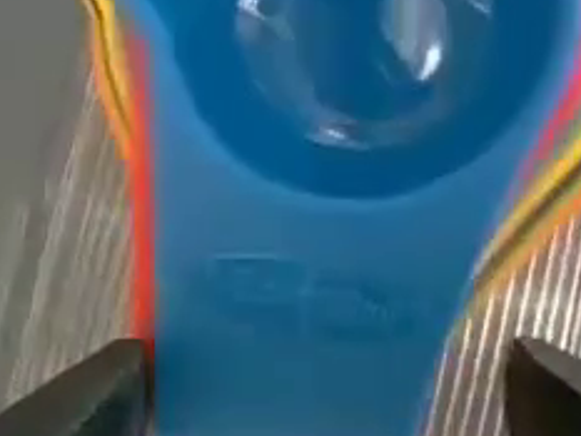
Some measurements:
The camera is separated from the blue cup located at (347, 3) by eleven centimetres.
Measured in 3D, the distance from the blue handle located at (288, 322) to the blue cup located at (347, 3) is four centimetres.
The z-distance from the camera to the blue handle located at (288, 322) is ten centimetres.
The range from the camera to the spot at pixel (145, 56) is ten centimetres.
